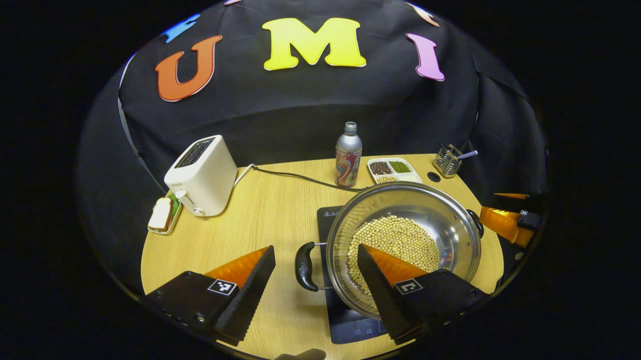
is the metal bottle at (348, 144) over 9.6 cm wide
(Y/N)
N.
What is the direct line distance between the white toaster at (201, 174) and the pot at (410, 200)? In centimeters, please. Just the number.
42.2
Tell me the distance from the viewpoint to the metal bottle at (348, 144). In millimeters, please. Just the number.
337
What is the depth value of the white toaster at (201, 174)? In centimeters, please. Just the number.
27.1
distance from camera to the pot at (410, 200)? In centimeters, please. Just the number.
26.3
